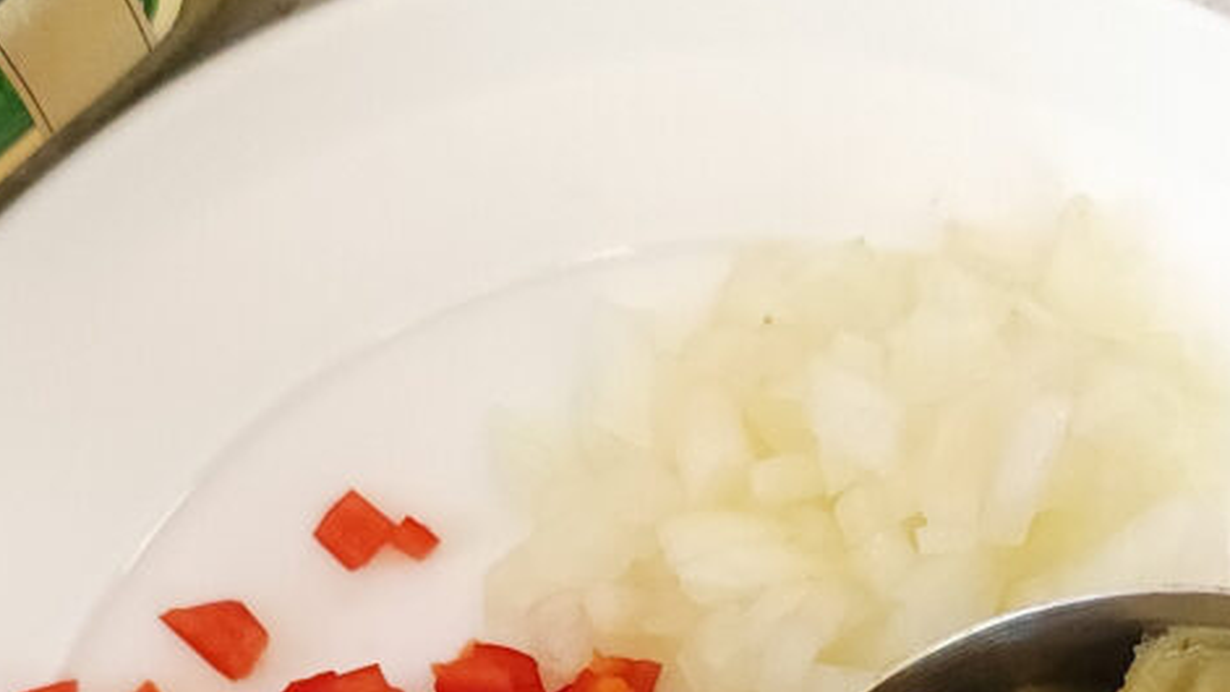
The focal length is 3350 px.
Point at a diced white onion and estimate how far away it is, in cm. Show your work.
Location: (857, 473)
Endpoints: (487, 612), (1194, 356)
Size in pixels = √((1194 - 487)² + (612 - 356)²) = 752 px
Physical size ≈ 7.1 cm
Depth = focal length × physical size / size in pixels = 3350 × 7.1 / 752 = 31.6 cm
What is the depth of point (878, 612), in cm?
31.4
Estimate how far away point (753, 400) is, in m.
0.320
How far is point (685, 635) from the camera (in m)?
0.316
